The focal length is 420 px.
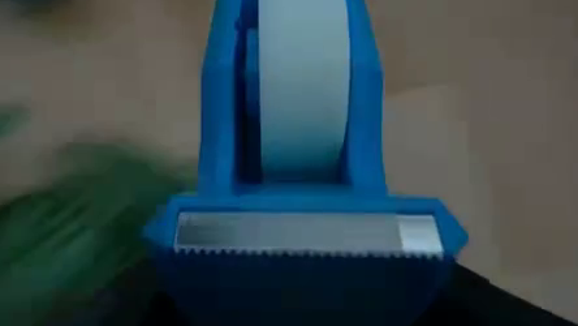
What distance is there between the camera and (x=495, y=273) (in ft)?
0.687

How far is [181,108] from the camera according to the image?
0.228 meters

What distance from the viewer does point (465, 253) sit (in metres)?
0.211

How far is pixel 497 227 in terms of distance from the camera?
213mm

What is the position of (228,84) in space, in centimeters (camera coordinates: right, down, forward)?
(-1.0, -1.3, 7.0)

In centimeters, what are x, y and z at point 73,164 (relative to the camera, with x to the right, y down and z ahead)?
(-12.1, 0.1, 22.4)

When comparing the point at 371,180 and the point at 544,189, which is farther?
the point at 544,189

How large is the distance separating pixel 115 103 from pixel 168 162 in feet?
0.157

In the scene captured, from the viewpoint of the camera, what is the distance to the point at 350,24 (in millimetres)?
75

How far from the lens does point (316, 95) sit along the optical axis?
2.79 inches

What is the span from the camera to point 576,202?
0.702ft

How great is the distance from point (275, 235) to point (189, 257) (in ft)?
0.039

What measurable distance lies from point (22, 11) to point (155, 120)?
115mm

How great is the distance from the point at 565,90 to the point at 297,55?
20.4 cm

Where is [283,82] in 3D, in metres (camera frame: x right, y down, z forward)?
(-0.001, -0.013, 0.071)

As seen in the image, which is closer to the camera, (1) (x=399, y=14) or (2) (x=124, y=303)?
(2) (x=124, y=303)

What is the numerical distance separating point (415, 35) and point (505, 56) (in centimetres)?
4.5

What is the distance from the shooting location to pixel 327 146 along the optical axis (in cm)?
7.2

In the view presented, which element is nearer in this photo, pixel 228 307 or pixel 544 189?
pixel 228 307

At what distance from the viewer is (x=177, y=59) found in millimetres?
233

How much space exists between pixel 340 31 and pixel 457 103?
0.556 ft
